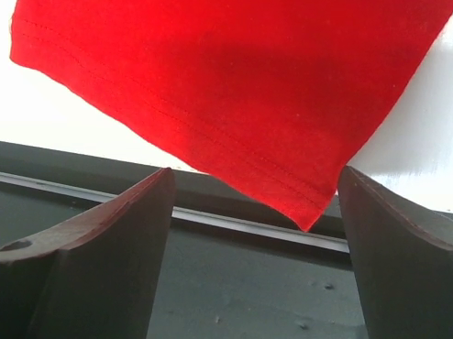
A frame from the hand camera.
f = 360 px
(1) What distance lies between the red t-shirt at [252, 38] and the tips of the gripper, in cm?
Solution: approx 5.5 centimetres
